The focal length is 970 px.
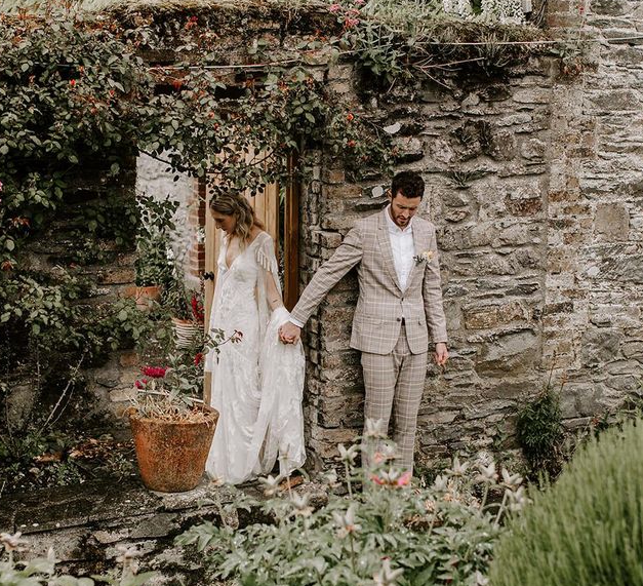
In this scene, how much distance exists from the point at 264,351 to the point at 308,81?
1656mm

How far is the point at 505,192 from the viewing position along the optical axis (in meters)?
6.27

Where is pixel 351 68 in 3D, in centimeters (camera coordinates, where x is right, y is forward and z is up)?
(18, 576, 133)

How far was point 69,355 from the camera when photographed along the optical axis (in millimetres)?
6032

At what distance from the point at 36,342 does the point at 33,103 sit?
57.0 inches

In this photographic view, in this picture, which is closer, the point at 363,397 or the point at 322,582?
the point at 322,582

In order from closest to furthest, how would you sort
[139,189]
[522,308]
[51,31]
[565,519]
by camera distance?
1. [565,519]
2. [51,31]
3. [522,308]
4. [139,189]

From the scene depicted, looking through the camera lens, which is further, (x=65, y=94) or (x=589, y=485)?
(x=65, y=94)

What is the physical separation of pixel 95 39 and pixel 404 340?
7.93 ft

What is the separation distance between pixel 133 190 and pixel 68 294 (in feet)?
2.56

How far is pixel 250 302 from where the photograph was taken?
19.8ft

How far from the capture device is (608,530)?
2516 mm

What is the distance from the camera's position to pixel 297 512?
10.6ft

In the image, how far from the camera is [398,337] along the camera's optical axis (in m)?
5.70

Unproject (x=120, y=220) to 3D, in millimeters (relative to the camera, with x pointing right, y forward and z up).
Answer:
(-1228, 5935, 445)

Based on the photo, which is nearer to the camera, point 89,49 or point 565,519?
point 565,519

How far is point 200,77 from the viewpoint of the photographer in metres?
5.45

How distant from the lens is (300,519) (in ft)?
11.2

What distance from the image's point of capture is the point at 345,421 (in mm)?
5996

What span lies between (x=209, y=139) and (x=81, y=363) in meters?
1.69

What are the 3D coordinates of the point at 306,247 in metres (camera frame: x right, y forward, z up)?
(-0.10, 6.04, 0.28)

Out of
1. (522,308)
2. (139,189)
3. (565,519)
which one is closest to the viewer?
(565,519)

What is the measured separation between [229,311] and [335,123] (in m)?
1.35
